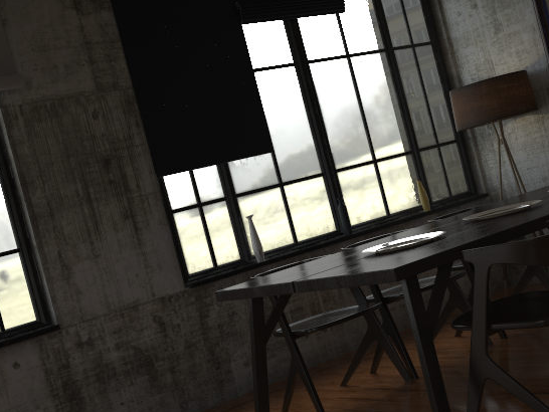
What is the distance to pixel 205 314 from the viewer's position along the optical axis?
7133 mm

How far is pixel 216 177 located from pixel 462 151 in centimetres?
309

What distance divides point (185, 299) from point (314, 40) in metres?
2.88

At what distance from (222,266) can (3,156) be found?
2058mm

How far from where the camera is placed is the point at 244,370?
7282 mm

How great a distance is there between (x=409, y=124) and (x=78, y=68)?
11.8ft

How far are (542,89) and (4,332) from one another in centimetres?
550

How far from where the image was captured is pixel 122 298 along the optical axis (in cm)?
669

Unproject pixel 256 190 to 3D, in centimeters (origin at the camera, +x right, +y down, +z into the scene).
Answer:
(-16, -13, 776)

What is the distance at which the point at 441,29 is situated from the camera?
9.45 meters

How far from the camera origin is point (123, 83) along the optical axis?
699cm

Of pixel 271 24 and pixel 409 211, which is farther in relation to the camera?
pixel 409 211

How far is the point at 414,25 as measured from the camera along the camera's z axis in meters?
9.31

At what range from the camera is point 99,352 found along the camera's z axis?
21.4 ft

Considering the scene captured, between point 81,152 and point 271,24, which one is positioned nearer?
point 81,152

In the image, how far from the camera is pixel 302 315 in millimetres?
7732

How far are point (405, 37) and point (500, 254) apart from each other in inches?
199

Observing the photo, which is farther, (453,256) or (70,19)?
(70,19)

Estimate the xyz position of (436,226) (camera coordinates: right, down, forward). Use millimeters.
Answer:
(1161, 152, 6556)

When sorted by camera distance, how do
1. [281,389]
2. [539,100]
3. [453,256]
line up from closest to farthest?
[453,256]
[281,389]
[539,100]

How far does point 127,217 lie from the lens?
6.83 m

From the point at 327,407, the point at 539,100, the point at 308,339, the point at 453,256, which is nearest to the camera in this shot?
the point at 453,256

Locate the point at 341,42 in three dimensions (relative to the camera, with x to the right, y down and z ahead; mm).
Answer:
(626, -1549, 8652)
